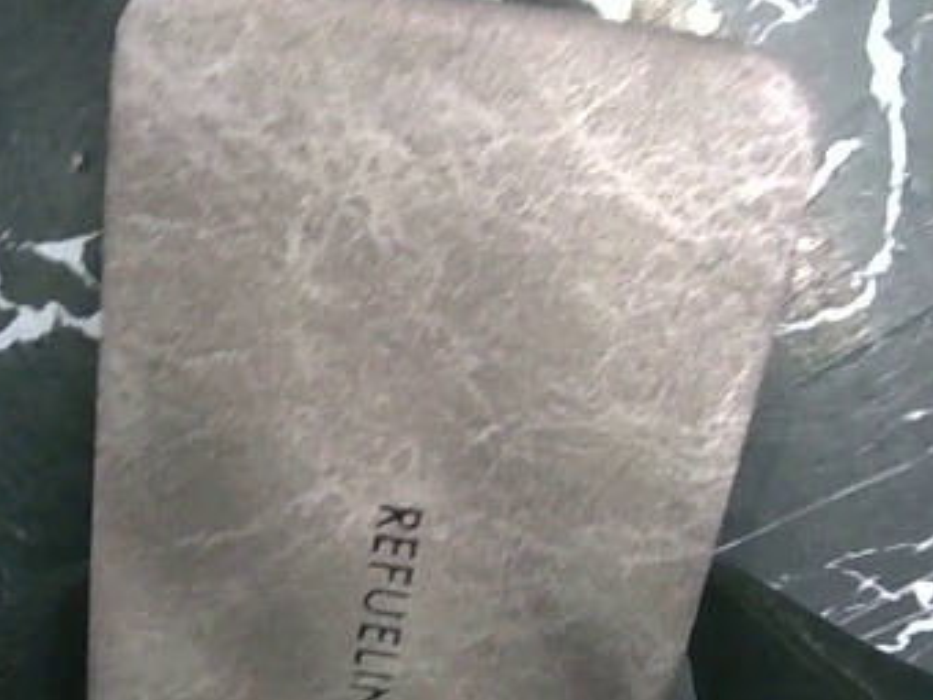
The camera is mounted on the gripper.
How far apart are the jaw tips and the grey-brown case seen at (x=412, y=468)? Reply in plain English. The straight-line distance between the gripper tips and the grey-brown case seen at (x=412, y=468) is 4.4 centimeters.
